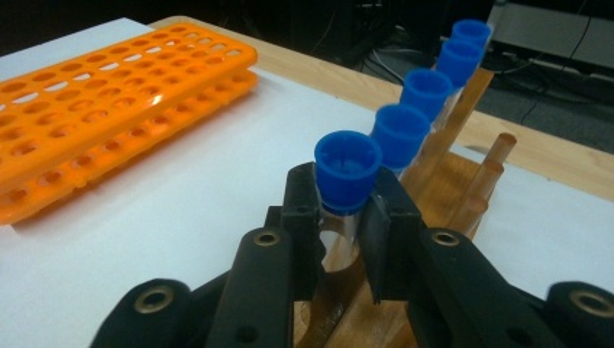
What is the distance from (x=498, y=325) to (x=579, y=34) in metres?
1.60

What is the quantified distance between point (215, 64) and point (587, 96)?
1886mm

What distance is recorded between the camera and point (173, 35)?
1.081 ft

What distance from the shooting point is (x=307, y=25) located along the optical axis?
57.55 inches

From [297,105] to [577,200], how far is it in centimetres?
24.6

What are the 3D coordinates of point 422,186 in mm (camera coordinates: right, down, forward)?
(45, 5, 121)

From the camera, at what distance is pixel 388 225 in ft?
0.24

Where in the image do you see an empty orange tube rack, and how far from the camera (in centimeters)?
(94,93), 25.0 centimeters

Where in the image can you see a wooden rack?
[462,189]

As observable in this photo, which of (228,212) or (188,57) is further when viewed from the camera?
(188,57)

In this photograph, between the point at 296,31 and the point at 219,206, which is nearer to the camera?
the point at 219,206

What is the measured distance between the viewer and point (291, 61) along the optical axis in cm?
43.6

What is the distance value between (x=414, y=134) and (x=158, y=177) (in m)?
0.22

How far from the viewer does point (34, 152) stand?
198 mm

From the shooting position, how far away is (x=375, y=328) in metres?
0.16

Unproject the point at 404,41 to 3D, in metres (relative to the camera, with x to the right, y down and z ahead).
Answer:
(0.598, -0.802, 1.906)

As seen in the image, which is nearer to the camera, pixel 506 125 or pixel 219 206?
pixel 219 206

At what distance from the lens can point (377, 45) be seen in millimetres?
1837

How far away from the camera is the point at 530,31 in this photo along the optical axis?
1264 millimetres
